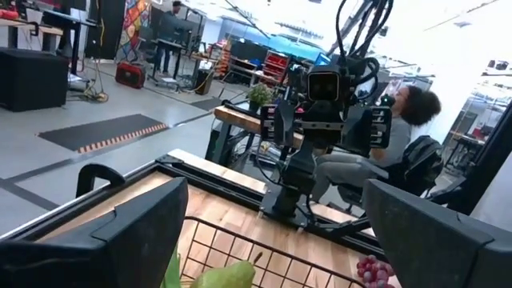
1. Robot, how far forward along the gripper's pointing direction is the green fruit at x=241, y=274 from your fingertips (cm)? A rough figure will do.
I'd say 17 cm.
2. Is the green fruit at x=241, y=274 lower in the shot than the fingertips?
Yes.
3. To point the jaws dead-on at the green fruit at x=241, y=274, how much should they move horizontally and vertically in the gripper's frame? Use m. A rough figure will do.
Shift 0.03 m left and 0.22 m down.
